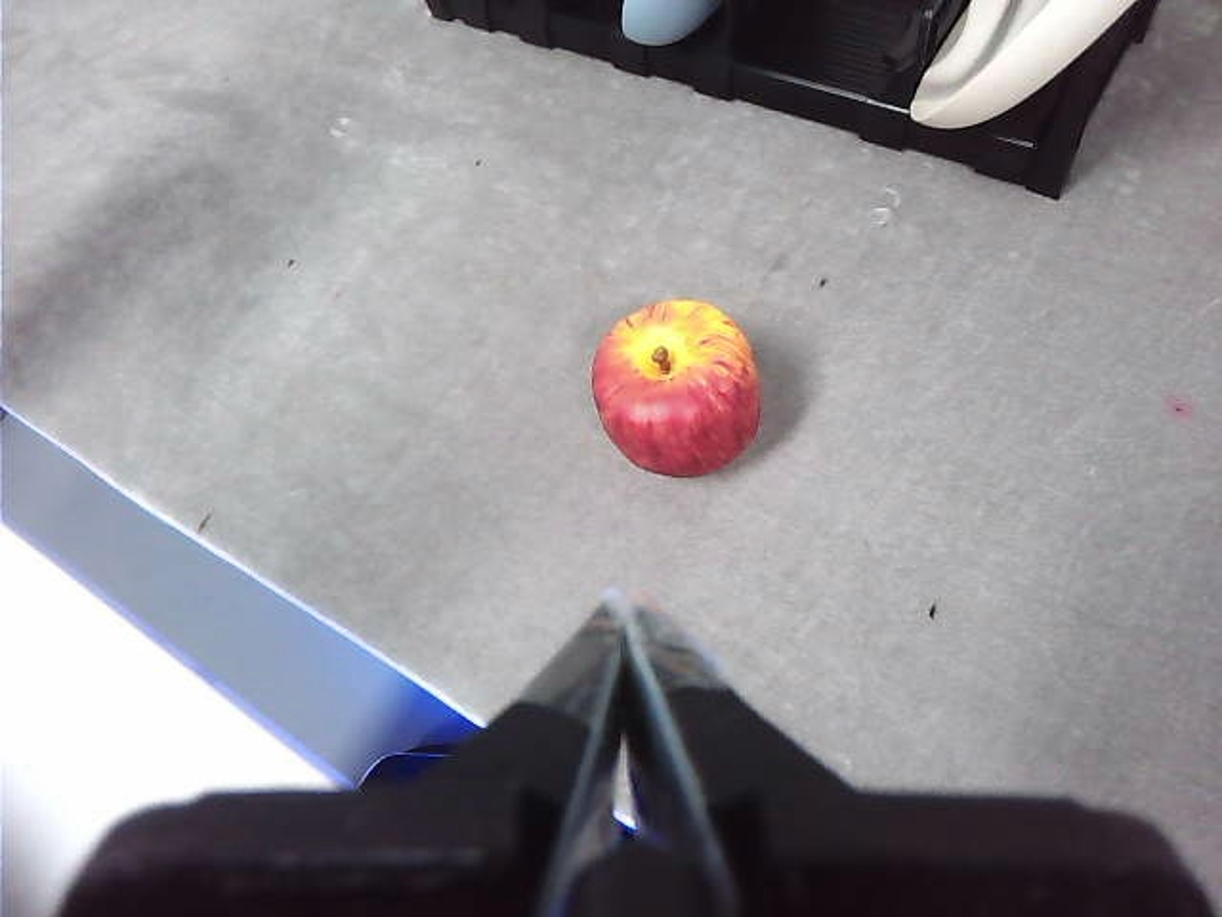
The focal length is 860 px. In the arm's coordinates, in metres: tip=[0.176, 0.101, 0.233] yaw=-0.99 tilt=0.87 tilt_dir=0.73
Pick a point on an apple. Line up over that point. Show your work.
Apple: pixel (678, 388)
Where the gripper would land: (725, 794)
Gap right in the image ≈ -0.007 m
Gap up in the image ≈ 0.141 m
Image right, in the arm's axes = (cos(yaw), sin(yaw)) = (cos(-0.99), sin(-0.99)) = (0.549, -0.836)
Image up, in the arm's axes = (-sin(yaw), cos(yaw)) = (0.836, 0.549)
Move = gap right × image right + gap up × image up = -0.007 × (0.549, -0.836) + 0.141 × (0.836, 0.549) = (0.114, 0.083) m
Target = tip + move = (0.176, 0.101) + (0.114, 0.083) = (0.290, 0.184) m
Length of the move = √(0.114² + 0.083²) = 0.141 m
Lined up to begin with (within 0.02 m)? 0.141 ≥ 0.02, so no
